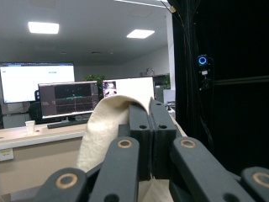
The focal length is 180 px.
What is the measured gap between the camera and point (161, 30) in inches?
188.85

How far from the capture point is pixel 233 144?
1378mm

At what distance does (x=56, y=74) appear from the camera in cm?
478.3

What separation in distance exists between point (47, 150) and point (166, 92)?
6.656 ft

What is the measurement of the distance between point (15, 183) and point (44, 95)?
82.7cm

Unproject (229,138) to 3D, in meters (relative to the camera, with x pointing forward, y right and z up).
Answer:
(1.401, 0.720, -0.285)

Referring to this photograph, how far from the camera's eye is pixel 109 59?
22.087 ft

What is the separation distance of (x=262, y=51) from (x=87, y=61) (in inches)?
241.00

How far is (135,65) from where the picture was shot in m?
7.33

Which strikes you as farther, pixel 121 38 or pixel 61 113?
pixel 121 38

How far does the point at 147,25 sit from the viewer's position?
172.62 inches

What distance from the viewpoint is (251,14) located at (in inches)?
45.94

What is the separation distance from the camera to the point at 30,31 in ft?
13.39

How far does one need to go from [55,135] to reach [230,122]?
136.6 centimetres

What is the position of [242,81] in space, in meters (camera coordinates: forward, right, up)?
(1.275, 0.747, 0.137)

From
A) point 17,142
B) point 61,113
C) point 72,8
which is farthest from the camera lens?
point 72,8

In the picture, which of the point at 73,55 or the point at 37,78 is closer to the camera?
the point at 37,78

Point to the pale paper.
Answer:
(108, 126)
